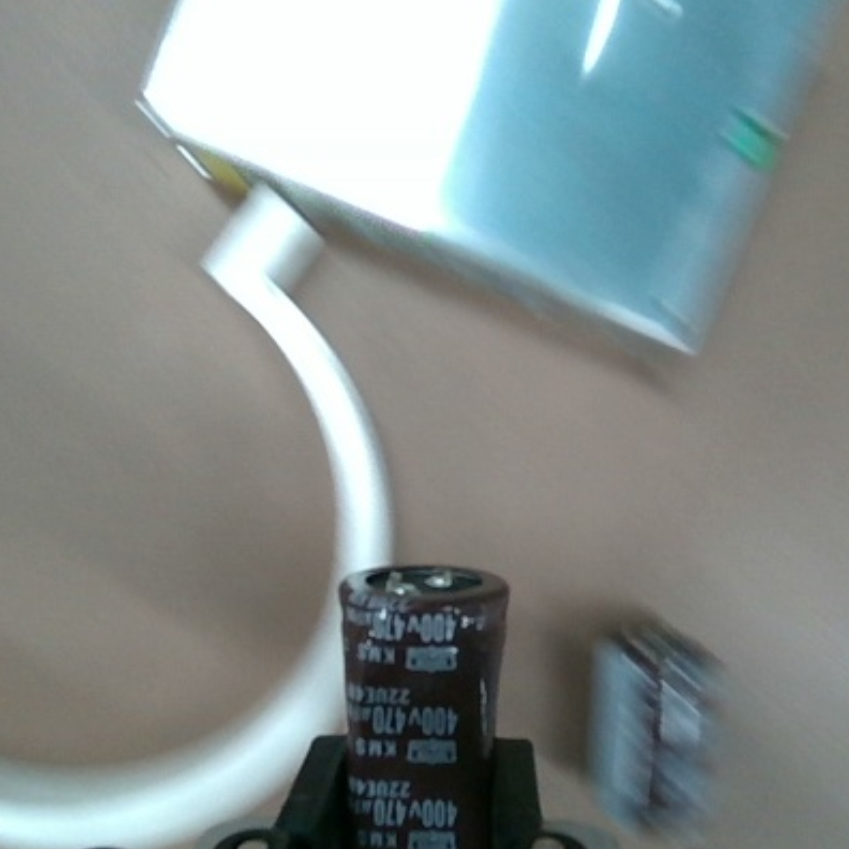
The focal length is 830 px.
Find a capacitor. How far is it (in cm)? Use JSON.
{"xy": [419, 622], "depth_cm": 13.7}
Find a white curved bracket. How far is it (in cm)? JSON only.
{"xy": [5, 805], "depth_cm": 22.0}
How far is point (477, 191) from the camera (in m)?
0.184
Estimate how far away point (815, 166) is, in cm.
22.7
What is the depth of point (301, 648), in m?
0.233
